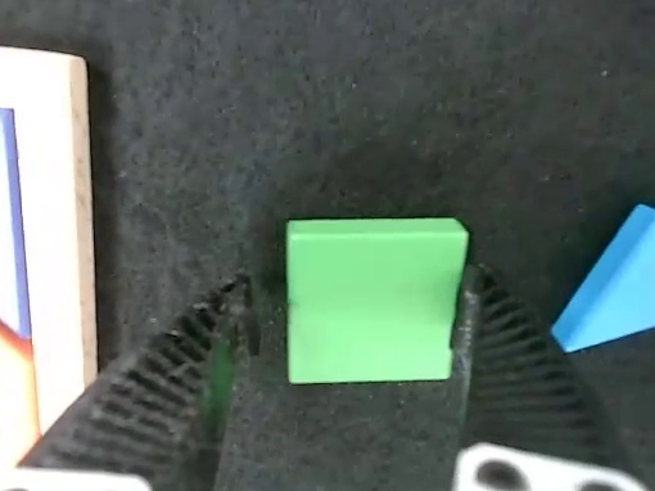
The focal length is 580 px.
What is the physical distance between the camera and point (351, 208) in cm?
12.3

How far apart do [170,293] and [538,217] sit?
0.081 m

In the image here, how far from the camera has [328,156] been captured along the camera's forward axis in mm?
118

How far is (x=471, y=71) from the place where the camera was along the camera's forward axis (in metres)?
0.114

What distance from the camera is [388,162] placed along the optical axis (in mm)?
120

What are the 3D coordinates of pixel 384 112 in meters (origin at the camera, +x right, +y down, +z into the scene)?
(0.011, -0.027, 0.116)

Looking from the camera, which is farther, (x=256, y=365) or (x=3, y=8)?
(x=256, y=365)

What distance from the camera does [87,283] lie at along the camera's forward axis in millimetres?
123

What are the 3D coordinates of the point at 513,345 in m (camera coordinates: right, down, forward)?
(0.032, 0.017, 0.103)

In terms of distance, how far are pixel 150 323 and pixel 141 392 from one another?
0.039 metres

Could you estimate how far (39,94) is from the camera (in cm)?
10.3

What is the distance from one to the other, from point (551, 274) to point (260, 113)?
0.239 ft

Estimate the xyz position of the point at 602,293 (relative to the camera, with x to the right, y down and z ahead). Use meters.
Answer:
(0.057, 0.010, 0.125)

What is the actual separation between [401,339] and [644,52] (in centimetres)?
7.4

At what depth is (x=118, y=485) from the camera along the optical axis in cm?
7.5

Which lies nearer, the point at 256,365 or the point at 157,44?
the point at 157,44

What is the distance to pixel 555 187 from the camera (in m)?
0.124

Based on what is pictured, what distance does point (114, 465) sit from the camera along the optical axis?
0.264 feet

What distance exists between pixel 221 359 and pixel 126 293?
0.034 metres
